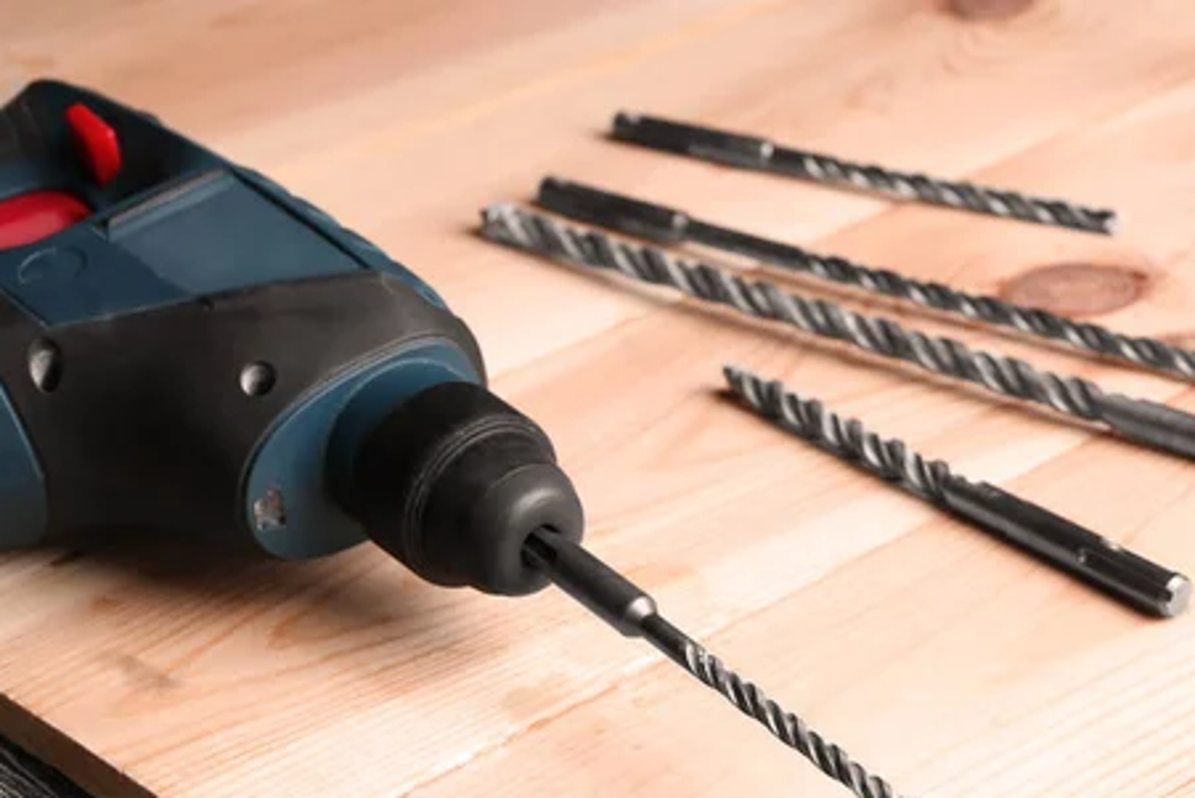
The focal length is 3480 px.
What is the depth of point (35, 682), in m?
0.815
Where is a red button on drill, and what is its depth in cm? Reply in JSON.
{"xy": [17, 221], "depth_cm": 91.6}
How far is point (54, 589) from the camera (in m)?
0.848
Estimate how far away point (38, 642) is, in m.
0.829
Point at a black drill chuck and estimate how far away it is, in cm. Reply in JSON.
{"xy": [462, 489], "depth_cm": 78.1}
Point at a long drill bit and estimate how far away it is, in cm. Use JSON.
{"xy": [1008, 380], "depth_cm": 90.1}
